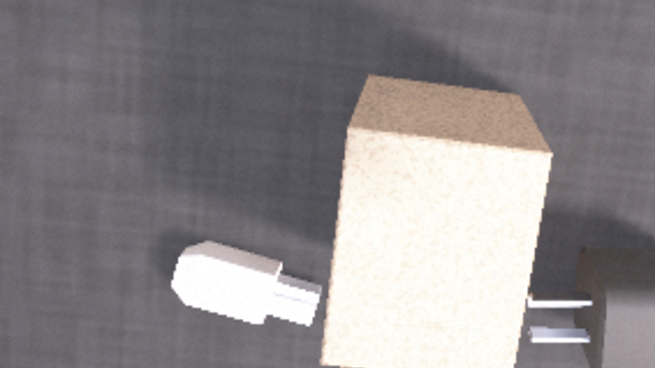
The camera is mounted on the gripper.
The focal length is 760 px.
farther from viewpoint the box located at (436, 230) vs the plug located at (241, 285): the plug
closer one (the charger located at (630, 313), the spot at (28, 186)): the charger located at (630, 313)
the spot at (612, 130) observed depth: 9.4 inches
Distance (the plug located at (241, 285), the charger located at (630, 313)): 4.8 inches
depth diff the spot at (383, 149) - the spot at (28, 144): -3.3 inches
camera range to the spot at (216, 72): 9.8 inches
